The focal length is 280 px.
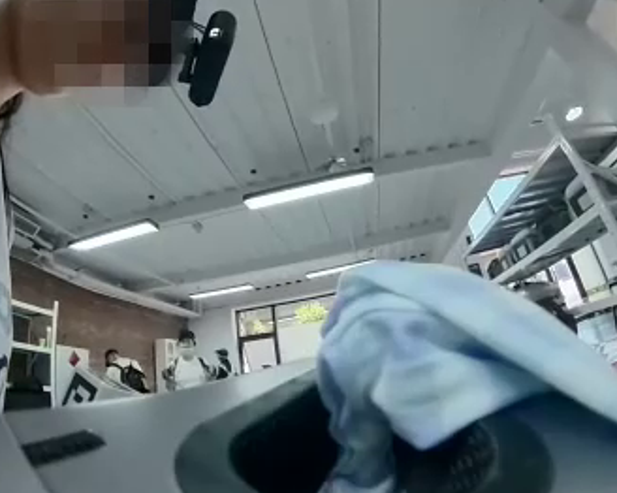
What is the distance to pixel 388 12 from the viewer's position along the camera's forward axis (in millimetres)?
1385

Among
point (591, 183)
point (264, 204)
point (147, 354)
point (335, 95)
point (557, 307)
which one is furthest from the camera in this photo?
point (147, 354)

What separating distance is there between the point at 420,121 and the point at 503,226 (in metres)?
1.240

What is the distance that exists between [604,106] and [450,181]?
7.892ft

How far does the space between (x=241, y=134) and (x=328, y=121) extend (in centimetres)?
83.1

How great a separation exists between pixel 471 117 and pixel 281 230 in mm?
2820

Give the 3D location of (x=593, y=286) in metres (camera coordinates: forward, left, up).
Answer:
(5.215, -7.379, -1.303)

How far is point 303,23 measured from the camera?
1469 mm

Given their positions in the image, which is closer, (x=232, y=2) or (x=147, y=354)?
(x=232, y=2)

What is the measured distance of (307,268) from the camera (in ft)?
16.775

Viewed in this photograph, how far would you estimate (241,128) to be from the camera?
2.272 meters

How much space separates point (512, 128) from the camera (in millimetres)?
2046

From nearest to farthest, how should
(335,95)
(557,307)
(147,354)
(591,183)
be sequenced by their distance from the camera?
1. (591,183)
2. (557,307)
3. (335,95)
4. (147,354)

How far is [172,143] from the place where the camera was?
7.642 feet

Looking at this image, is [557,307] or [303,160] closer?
[557,307]

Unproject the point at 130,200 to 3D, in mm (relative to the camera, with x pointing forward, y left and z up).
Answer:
(2981, 1974, 465)

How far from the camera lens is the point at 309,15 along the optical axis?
1392 millimetres

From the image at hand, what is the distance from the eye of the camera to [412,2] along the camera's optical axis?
131.7 cm

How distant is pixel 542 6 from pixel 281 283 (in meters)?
5.467

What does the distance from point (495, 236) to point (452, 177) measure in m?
1.247

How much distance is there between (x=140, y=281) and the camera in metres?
5.136

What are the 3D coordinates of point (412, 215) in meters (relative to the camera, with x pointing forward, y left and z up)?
(4.148, -1.597, 0.468)

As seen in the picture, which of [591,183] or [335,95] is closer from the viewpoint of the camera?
[591,183]
